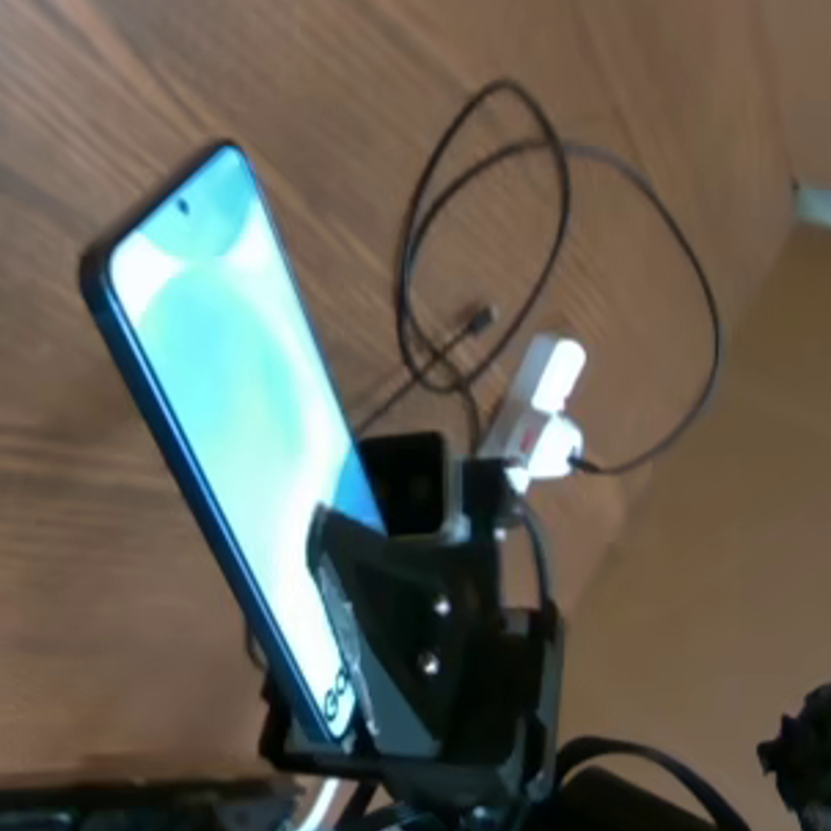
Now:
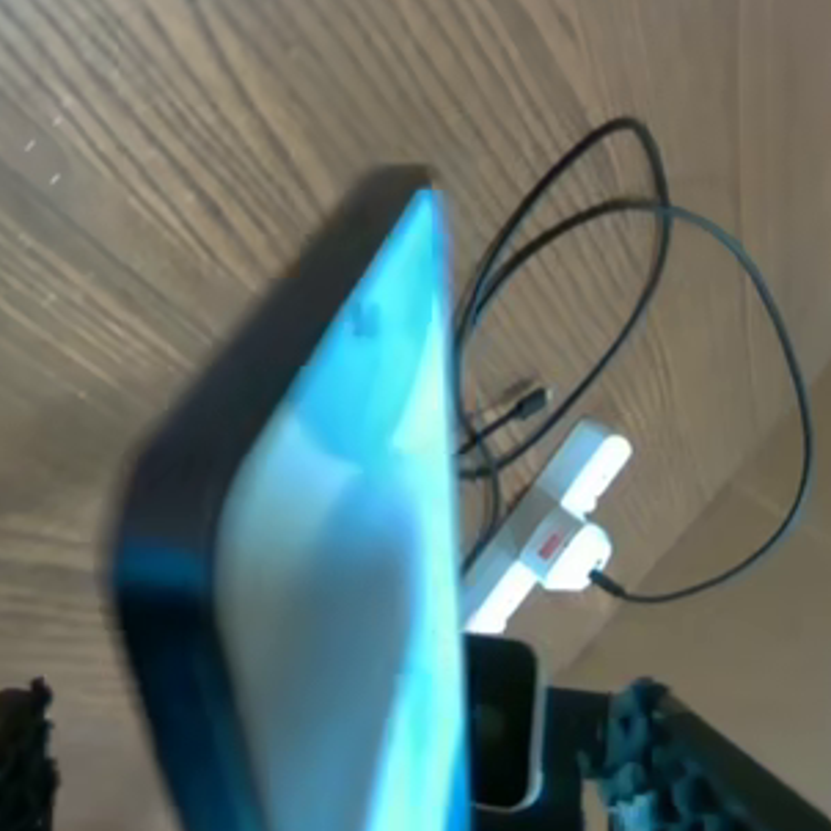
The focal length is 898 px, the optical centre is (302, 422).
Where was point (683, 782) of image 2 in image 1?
on the gripper
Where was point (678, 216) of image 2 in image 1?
[570, 150]
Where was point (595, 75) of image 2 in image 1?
[463, 54]
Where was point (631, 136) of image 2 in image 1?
[509, 93]
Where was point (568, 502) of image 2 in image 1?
[537, 402]
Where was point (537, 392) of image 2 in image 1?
[484, 310]
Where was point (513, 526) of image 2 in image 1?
[496, 433]
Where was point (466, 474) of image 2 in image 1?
[436, 388]
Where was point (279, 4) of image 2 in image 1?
[208, 54]
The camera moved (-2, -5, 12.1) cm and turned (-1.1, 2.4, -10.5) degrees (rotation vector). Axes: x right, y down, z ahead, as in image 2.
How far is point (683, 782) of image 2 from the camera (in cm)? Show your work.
Same point in image 1: it moves with the camera, so can't triangulate
Depth ~ 7.5 cm
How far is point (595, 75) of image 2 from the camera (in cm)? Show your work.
Same point in image 1: (463, 54)
Lens distortion: small
With the camera's turn undone = (463, 54) rotated by (1.1, -2.4, 10.5) degrees = (491, 69)
Disparity in x = 491 - 595 = -104 px
Pixels from centre = 491 - 302 = 189 px
Depth = (focal length * move right - pixels from centre * move ahead) / disparity = (898 * (-2) - 189 * 12.1) / (-104) = (-1796 - 2286.9) / (-104) = -4082.9 / (-104) = 39.3 cm
